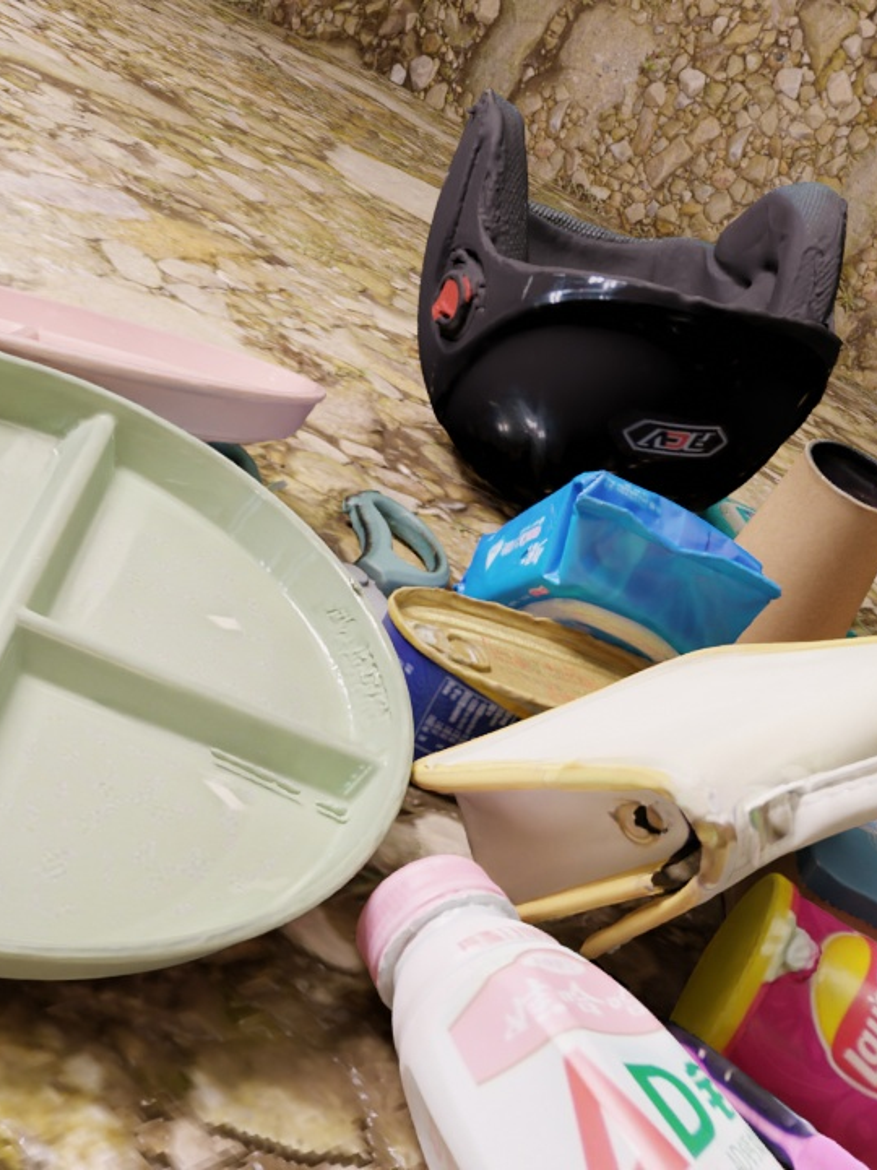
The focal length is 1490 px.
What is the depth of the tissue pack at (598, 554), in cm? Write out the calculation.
Opposite edges: (488, 533), (749, 625)
Physical size ≈ 11.7 cm
Apparent size = sqrt((749 - 488)^2 + (625 - 533)^2) = 277 px
Depth = focal length * physical size / apparent size = 1490 * 11.7 / 277 = 62.9 cm
